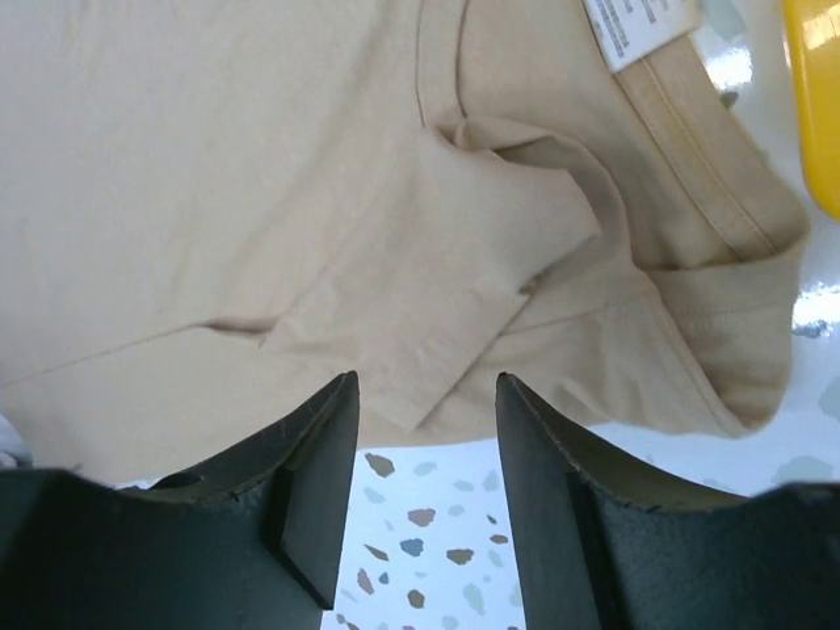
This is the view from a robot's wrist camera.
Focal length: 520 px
Compared with panning left, does panning the camera right carry less or more chance of the fabric seen at x=267, y=197 blocking the middle of the view?
A: more
B: less
B
If the image were mistakenly rotated 180 degrees, which side of centre would the fabric seen at x=267, y=197 land on, right or left?
A: left
B: right
B
